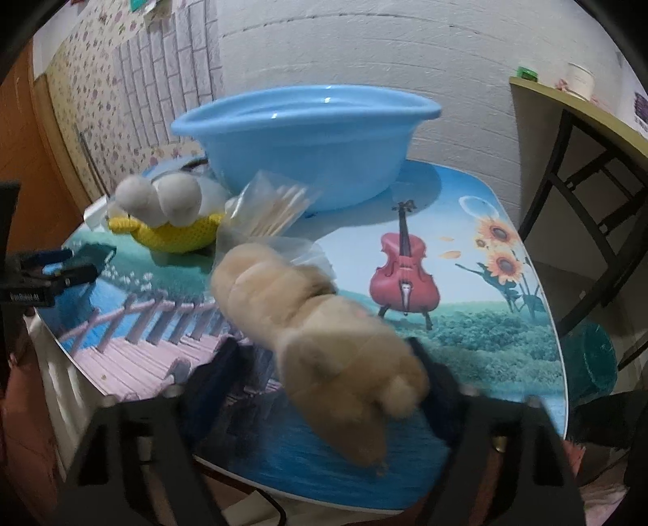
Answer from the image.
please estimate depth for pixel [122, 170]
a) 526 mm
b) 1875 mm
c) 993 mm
c) 993 mm

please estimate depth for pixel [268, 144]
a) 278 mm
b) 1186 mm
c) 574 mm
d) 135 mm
d) 135 mm

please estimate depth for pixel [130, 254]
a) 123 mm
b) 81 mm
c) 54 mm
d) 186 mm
d) 186 mm

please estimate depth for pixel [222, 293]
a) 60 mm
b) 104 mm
b) 104 mm

